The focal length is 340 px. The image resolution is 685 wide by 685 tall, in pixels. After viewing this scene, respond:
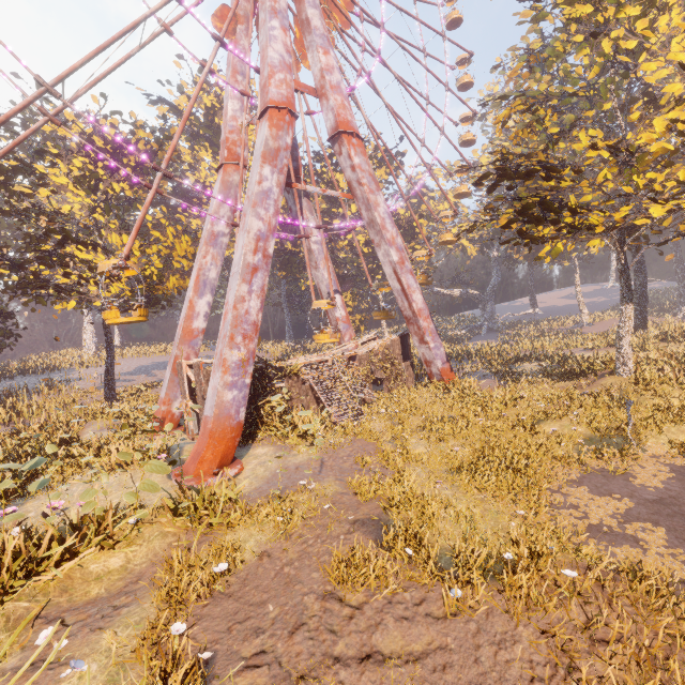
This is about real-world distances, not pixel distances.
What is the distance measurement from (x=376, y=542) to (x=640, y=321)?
1283 inches

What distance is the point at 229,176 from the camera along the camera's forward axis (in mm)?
20562

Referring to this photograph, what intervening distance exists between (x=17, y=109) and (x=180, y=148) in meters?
38.5

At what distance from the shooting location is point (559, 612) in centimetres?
527

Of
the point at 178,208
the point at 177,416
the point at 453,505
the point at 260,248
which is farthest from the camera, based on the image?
the point at 178,208

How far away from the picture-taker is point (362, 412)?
1736 cm

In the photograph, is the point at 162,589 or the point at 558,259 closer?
the point at 162,589

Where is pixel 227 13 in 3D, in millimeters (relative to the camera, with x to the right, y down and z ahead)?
(-6477, -18528, 19281)

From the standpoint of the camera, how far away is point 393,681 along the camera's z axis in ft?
15.3

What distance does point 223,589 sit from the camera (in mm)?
6551

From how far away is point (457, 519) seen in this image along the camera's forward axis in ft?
26.0

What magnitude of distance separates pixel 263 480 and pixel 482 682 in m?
8.74

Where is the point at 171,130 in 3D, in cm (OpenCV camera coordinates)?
(-1210, -1506, 2428)

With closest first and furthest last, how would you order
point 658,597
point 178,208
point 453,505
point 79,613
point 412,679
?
point 412,679 < point 658,597 < point 79,613 < point 453,505 < point 178,208

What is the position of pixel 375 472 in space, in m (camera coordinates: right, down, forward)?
(1.06, 4.24, 11.17)

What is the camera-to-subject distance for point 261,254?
569 inches

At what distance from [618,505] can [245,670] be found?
9294mm

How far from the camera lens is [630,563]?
6.82 m

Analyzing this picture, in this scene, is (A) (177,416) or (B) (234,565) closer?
(B) (234,565)

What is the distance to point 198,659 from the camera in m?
5.16

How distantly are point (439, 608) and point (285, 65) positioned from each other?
2137cm

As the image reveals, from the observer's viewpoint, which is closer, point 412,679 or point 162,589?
point 412,679

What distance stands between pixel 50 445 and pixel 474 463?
12.2 meters
